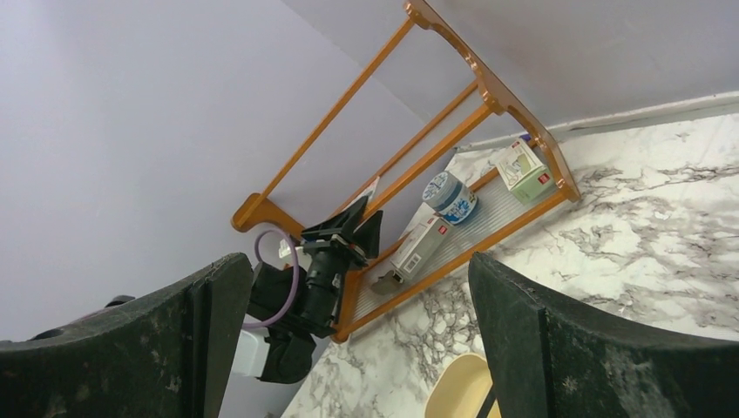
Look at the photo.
### From the camera, how far is point column 330, row 62? Tell me briefly.
Estimated at 82.1 cm.

### Identify whichever of point column 429, row 95 and point column 572, row 400 lies farther from the camera. Tell me briefly.
That would be point column 429, row 95.

### Depth reading at point column 228, row 70? Tell me briefly.
About 75.3 cm from the camera.

### Point column 162, row 222 or point column 600, row 293, which one's closer? Tell me briefly.
Point column 600, row 293 is closest.

### Say whether point column 658, row 260 is located less than 20 cm from the camera that shot this.
No

